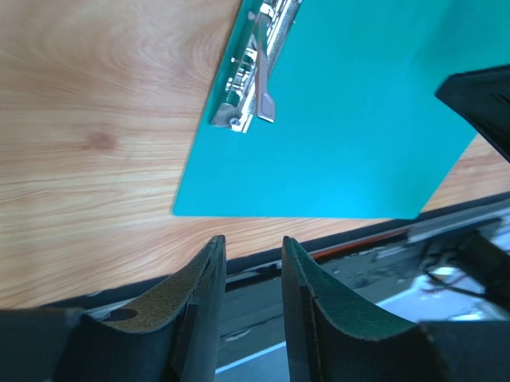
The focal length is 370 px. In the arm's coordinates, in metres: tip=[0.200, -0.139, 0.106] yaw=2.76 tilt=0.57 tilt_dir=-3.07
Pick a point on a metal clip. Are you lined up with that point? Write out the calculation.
Metal clip: at (246, 101)
Where the gripper would land: (170, 142)
Gap right in the picture ≈ 0.052 m
Gap up in the picture ≈ 0.016 m
Picture right, in the arm's axes = (cos(yaw), sin(yaw)) = (cos(2.76), sin(2.76)) = (-0.928, 0.372)
Picture up, in the arm's axes = (-sin(yaw), cos(yaw)) = (-0.372, -0.928)
Move = gap right · picture right + gap up · picture up = 0.052 · (-0.928, 0.372) + 0.016 · (-0.372, -0.928) = (-0.054, 0.004) m
Target = tip + move = (0.200, -0.139) + (-0.054, 0.004) = (0.146, -0.135) m
Length of the move = √((-0.054)² + 0.004²) = 0.054 m
Lined up (within 0.02 m)? 0.054 ≥ 0.02, so no
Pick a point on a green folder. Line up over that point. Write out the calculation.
Green folder: at (356, 153)
Where the gripper would land: (170, 142)
Gap right in the picture ≈ 0.160 m
Gap up in the picture ≈ -0.052 m
Picture right, in the arm's axes = (cos(yaw), sin(yaw)) = (cos(2.76), sin(2.76)) = (-0.928, 0.372)
Picture up, in the arm's axes = (-sin(yaw), cos(yaw)) = (-0.372, -0.928)
Move = gap right · picture right + gap up · picture up = 0.160 · (-0.928, 0.372) + (-0.052) · (-0.372, -0.928) = (-0.129, 0.108) m
Target = tip + move = (0.200, -0.139) + (-0.129, 0.108) = (0.071, -0.031) m
Length of the move = √((-0.129)² + 0.108²) = 0.168 m
Lined up to begin with (within 0.02 m)? 0.168 ≥ 0.02, so no
